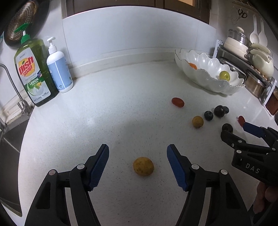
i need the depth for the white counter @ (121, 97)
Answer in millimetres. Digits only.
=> 244
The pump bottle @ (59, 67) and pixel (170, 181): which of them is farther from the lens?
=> pump bottle @ (59, 67)
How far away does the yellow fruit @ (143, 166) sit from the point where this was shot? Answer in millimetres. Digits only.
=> 122
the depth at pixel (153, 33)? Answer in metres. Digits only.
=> 0.321
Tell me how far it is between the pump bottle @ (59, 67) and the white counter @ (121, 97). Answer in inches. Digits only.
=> 8.1
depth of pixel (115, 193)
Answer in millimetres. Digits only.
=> 116
